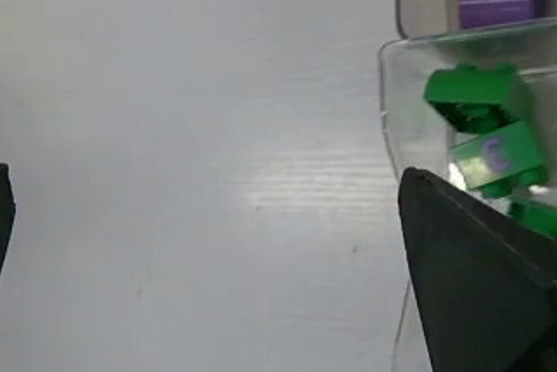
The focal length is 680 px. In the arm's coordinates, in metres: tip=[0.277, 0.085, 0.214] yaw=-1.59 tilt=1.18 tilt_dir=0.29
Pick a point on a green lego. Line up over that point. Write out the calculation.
Green lego: pixel (478, 101)
Going straight down, the gripper lands at: (482, 211)
Gap right in the picture ≈ 0.016 m
Gap up in the picture ≈ 0.040 m
Picture right, in the arm's axes = (cos(yaw), sin(yaw)) = (cos(-1.59), sin(-1.59)) = (-0.019, -1.000)
Picture up, in the arm's axes = (-sin(yaw), cos(yaw)) = (1.000, -0.019)
Move = gap right · picture right + gap up · picture up = 0.016 · (-0.019, -1.000) + 0.040 · (1.000, -0.019) = (0.040, -0.017) m
New position = tip + move = (0.277, 0.085) + (0.040, -0.017) = (0.317, 0.068) m
Distance to move = √(0.040² + (-0.017)²) = 0.043 m
Lined up to begin with (within 0.02 m)? 0.043 ≥ 0.02, so no
